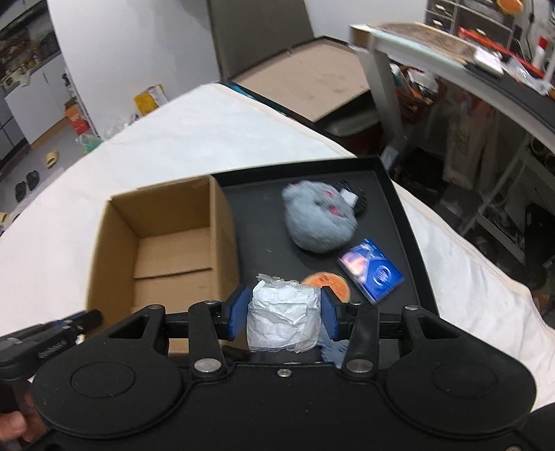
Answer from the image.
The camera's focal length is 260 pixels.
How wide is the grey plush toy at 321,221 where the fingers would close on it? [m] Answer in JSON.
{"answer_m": 0.084}
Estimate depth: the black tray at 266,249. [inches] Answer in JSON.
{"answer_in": 13.9}
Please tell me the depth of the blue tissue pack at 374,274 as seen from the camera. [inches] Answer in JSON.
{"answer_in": 11.9}
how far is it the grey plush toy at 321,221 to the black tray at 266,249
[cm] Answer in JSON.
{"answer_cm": 9.3}
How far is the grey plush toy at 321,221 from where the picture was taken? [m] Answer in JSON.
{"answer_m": 0.300}
